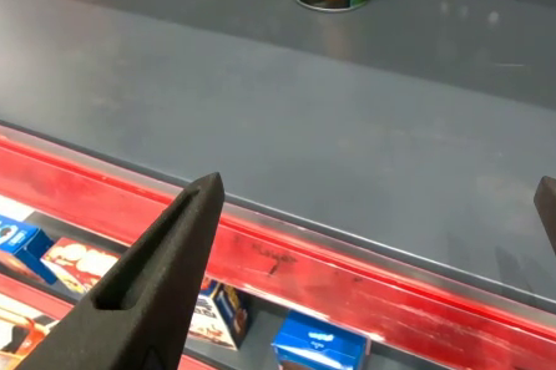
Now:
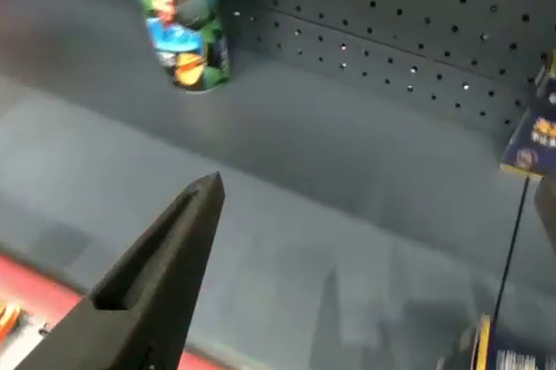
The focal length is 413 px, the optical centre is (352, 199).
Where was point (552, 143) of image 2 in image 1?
out of view
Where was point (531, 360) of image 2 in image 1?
out of view
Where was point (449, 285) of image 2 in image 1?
out of view
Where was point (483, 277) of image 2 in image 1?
out of view
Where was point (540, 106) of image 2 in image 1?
out of view
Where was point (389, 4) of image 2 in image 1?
out of view
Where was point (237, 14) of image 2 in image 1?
out of view
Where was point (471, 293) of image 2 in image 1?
out of view
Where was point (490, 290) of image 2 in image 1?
out of view
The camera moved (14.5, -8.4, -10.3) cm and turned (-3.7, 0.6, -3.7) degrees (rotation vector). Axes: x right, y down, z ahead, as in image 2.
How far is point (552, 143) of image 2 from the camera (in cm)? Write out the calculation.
In image 1: out of view, so can't triangulate
Depth by eye ≈ 37.4 cm
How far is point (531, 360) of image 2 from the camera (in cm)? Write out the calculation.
In image 1: out of view, so can't triangulate
Depth by eye ≈ 18.9 cm
